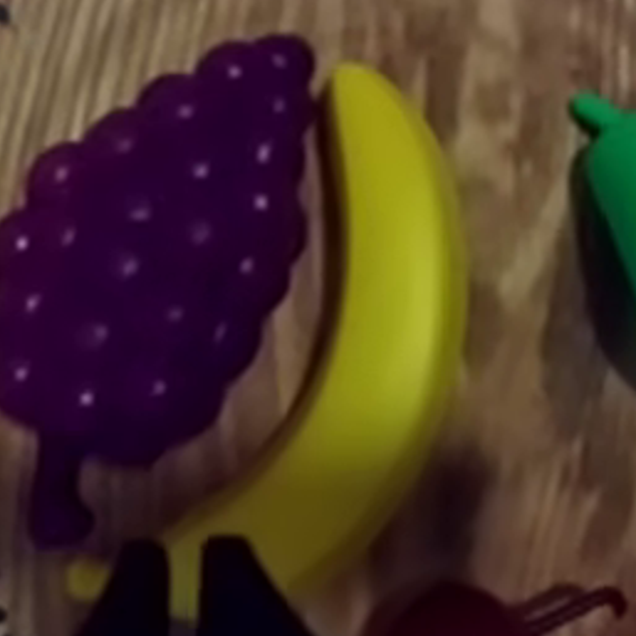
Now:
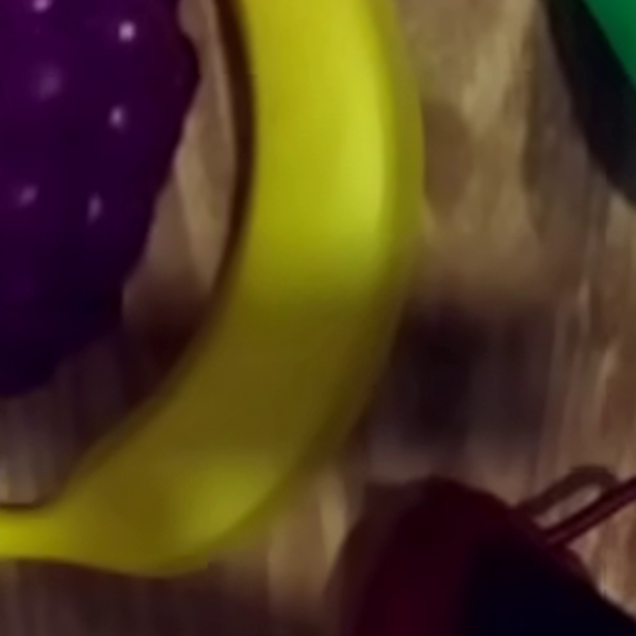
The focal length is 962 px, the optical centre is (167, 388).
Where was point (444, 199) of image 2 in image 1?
[477, 360]
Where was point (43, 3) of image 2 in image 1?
[201, 172]
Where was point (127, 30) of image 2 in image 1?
[261, 202]
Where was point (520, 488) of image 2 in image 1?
[511, 593]
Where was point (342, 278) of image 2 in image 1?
[393, 409]
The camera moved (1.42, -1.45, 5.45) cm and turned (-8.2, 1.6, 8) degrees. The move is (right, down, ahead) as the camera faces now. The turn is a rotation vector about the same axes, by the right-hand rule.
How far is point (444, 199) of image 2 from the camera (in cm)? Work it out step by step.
Same point in image 1: (477, 360)
Lens distortion: too large to triangulate
Depth ≈ 19.7 cm
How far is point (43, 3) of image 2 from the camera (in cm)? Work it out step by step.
Same point in image 1: (201, 172)
Lens distortion: too large to triangulate
Depth ≈ 15.4 cm
